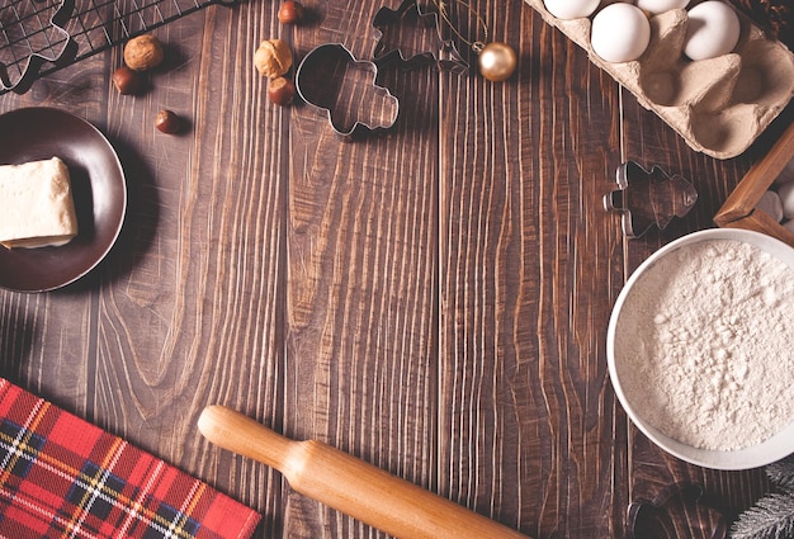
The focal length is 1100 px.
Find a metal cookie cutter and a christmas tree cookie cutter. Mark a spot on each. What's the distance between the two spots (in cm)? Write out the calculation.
Metal cookie cutter: at (345, 90), depth: about 82.0 cm
Christmas tree cookie cutter: at (648, 198), depth: about 81.7 cm
Gap across the image: about 23.9 cm
Depth gap = 82.0 - 81.7 = 0.3 cm
Total distance = sqrt(gap across the image^2 + depth gap^2) = sqrt(23.9^2 + 0.3^2) = 23.9 cm
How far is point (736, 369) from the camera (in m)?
0.776
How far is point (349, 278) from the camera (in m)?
0.801
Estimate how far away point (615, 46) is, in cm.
76.3
